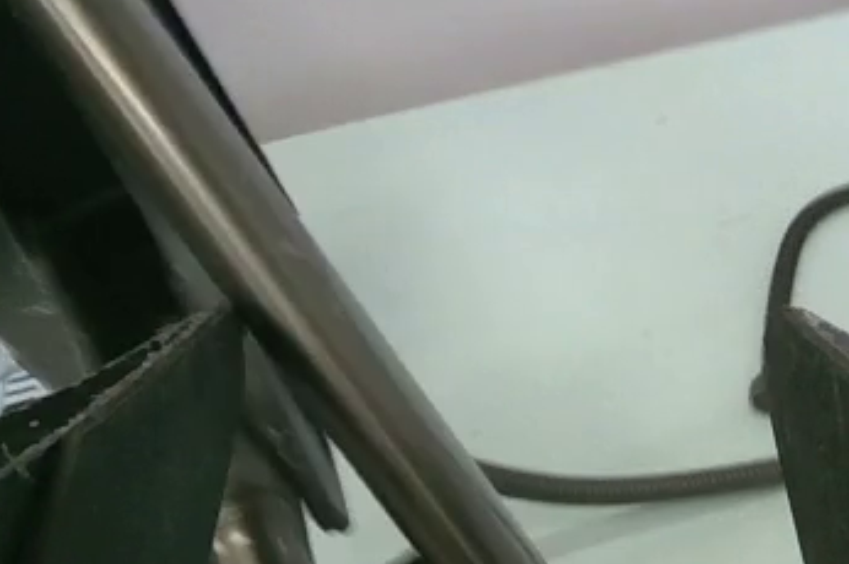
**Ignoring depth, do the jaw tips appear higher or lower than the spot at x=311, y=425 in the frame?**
higher

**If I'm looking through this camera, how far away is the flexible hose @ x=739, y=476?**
around 18.9 inches

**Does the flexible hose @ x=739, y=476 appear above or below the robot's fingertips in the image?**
below

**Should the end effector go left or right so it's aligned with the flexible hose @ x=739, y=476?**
right

